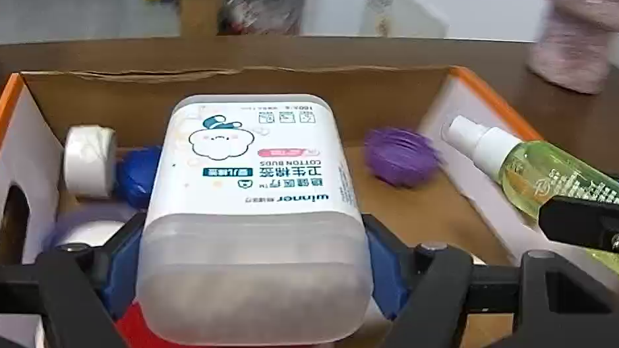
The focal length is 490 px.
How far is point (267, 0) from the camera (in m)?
2.018
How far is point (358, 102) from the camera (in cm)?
35.1
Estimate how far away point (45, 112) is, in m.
0.299
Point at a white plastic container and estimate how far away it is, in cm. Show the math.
Location: (253, 241)
Edge pixels: (147, 221), (360, 218)
Size in pixels = √((360 − 147)² + (221 − 218)²) = 213 px
Real size ≈ 5.6 cm
Distance = focal length × real size ÷ size in pixels = 490 × 5.6 ÷ 213 = 12.9 cm
